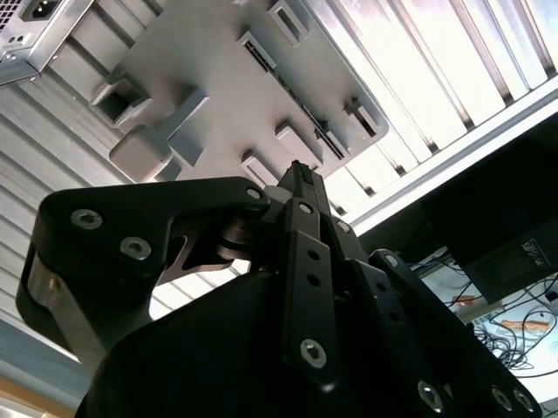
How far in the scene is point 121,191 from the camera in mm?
91

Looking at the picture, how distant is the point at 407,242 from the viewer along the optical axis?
140.2cm

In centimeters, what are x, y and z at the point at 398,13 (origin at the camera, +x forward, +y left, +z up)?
(29.4, -10.3, 16.6)

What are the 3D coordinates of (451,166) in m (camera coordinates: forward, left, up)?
(0.366, -0.185, 0.042)

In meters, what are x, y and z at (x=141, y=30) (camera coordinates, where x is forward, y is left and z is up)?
(0.307, 0.122, 0.158)

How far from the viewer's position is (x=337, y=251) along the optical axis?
0.367ft

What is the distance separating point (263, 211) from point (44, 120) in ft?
1.132

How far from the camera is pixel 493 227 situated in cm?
106.7

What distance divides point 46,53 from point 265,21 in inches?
7.92

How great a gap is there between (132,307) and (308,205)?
0.071m

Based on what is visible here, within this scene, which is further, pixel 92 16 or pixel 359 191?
pixel 359 191

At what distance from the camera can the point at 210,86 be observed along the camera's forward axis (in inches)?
12.75

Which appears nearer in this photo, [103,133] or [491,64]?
[491,64]

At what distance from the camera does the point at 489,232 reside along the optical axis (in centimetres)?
106.5

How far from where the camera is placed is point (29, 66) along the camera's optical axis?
1.021ft

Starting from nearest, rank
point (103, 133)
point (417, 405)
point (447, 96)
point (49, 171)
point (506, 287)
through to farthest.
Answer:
1. point (417, 405)
2. point (447, 96)
3. point (103, 133)
4. point (49, 171)
5. point (506, 287)

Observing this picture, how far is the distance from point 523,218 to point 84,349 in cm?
122.0

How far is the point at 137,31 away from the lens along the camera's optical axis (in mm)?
308

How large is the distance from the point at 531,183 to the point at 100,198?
131.3 cm

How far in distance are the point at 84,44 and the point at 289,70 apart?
0.622 ft

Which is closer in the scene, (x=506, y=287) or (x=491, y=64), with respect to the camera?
(x=491, y=64)

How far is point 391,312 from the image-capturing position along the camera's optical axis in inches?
3.40

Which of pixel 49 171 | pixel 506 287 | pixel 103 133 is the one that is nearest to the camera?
pixel 103 133
